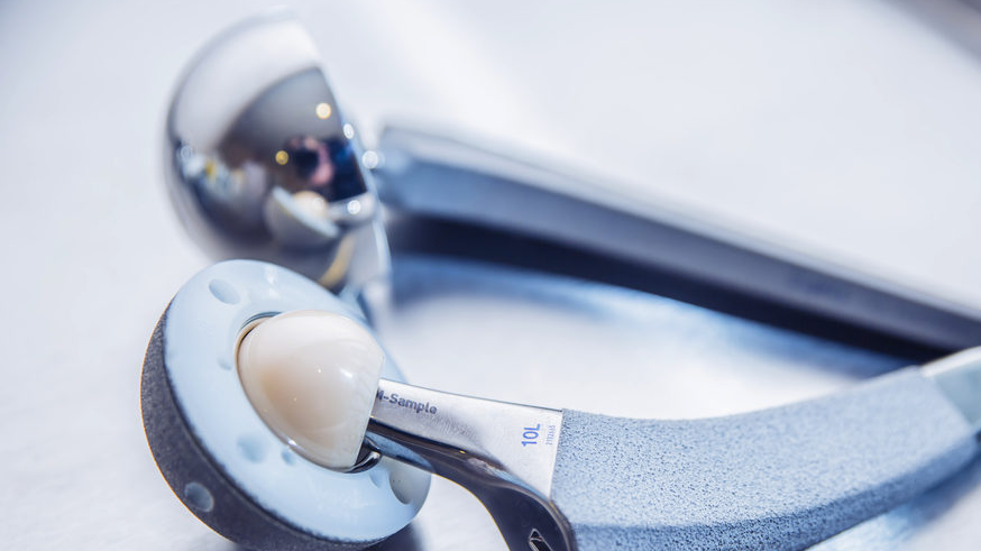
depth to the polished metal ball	19.4 centimetres
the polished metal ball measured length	4.6 centimetres
